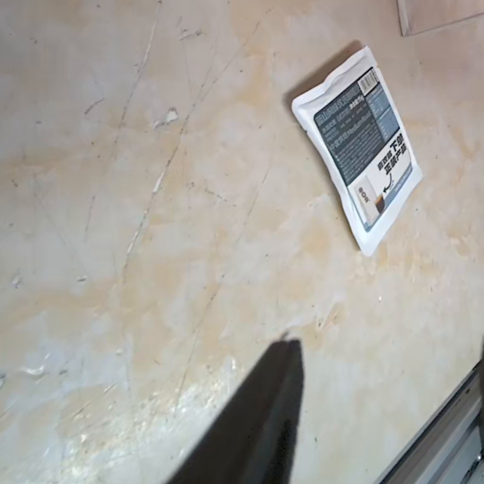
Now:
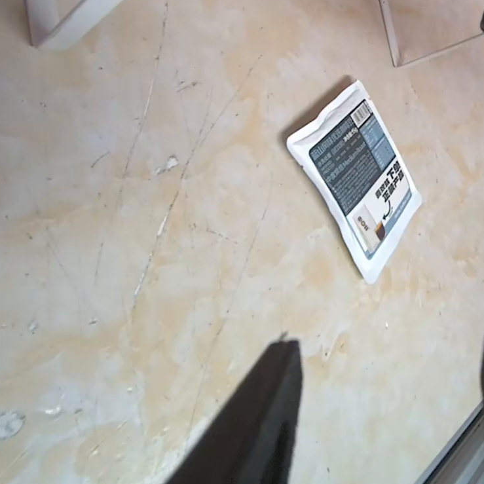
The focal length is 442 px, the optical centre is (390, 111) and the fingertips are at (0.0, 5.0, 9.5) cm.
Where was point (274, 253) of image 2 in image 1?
[273, 219]
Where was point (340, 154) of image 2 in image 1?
[345, 121]
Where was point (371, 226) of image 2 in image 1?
[371, 198]
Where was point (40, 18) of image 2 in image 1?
out of view
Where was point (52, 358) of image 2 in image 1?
[37, 316]
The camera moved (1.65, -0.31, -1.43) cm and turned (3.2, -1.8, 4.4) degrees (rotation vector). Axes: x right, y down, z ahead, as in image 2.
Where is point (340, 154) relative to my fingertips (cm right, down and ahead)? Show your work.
Same point in image 1: (345, 121)
Lens distortion: small
Without the rotation = (345, 121) rotated by (-3.2, 1.8, -4.4) degrees = (361, 149)
Parallax in x = 361 - 340 = 21 px
Pixels from centre = 361 - 390 = -29 px
Depth = (focal length * move right - pixels from centre * move ahead) / parallax = (442 * 1.65 - (-29) * (-1.43)) / 21 = (729.3 - 41.47) / 21 = 687.83 / 21 = 32.8 cm
Right of the camera ~ -3.7 cm
Down from the camera ~ 3.0 cm
Offset = (right, down, depth) - fingertips = (-3.7, 3.0, 32.8) - (0.0, 5.0, 9.5) = (-3.7, -2.0, 23.3) cm
If I closed now, would that point be between the fingertips? no
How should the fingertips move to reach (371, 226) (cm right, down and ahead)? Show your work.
Same point in image 1: (371, 198)
Lens distortion: small
Without the rotation = (371, 198) rotated by (-3.2, 1.8, -4.4) degrees = (392, 225)
Parallax in x = 392 - 371 = 21 px
Pixels from centre = 392 - 390 = 2 px
Depth = (focal length * move right - pixels from centre * move ahead) / parallax = (442 * 1.65 - 2 * (-1.43)) / 21 = (729.3 - (-2.86)) / 21 = 732.16 / 21 = 34.9 cm
Right of the camera ~ -1.5 cm
Down from the camera ~ 8.5 cm
Offset = (right, down, depth) - fingertips = (-1.5, 8.5, 34.9) - (0.0, 5.0, 9.5) = (-1.5, 3.5, 25.4) cm
If I closed now, would that point be between the fingertips? no
